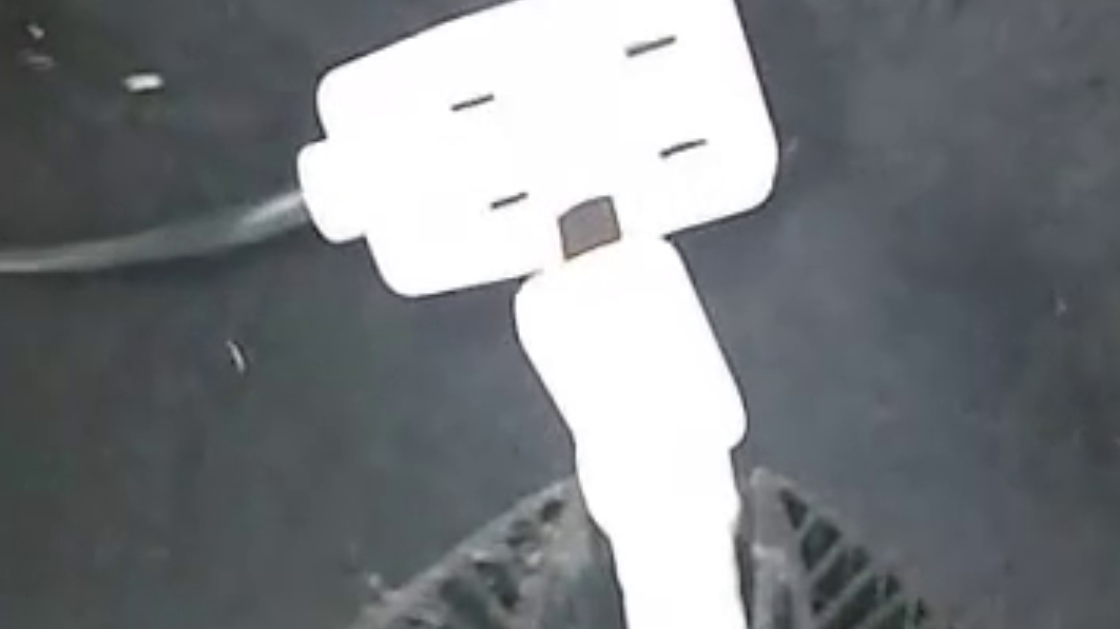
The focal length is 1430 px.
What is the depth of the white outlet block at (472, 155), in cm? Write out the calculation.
Real size ≈ 5.5 cm
Endpoints: (312, 207), (752, 66)
Size in pixels = √((752 − 312)² + (207 − 66)²) = 462 px
Distance from the camera = focal length × real size / size in pixels = 1430 × 5.5 / 462 = 17.0 cm
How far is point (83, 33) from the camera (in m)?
0.176
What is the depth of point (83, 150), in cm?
18.1
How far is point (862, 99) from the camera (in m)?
0.180
